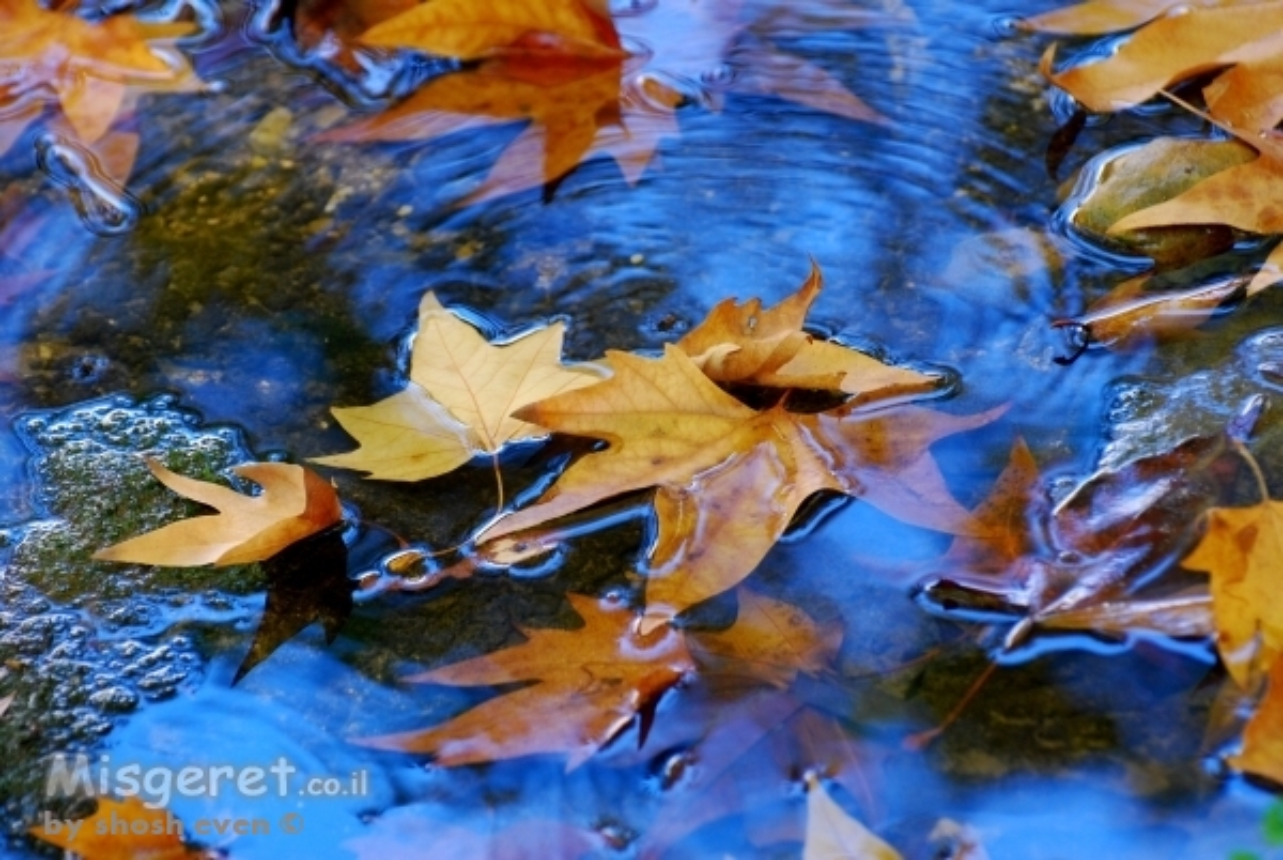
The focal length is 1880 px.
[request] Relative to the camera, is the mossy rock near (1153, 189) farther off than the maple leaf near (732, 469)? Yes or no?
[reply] Yes.
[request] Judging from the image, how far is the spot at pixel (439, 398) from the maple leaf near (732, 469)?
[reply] They're about 11.3 centimetres apart.
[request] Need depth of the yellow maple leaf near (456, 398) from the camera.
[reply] I'd say 67.5 centimetres.
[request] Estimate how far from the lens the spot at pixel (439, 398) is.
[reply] 67.8 centimetres or so.
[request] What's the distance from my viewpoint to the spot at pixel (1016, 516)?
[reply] I'd say 63.0 centimetres.
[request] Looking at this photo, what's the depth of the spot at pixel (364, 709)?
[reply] 60.8 centimetres, roughly.
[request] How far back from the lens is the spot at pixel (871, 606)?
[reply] The depth is 62.0 centimetres.
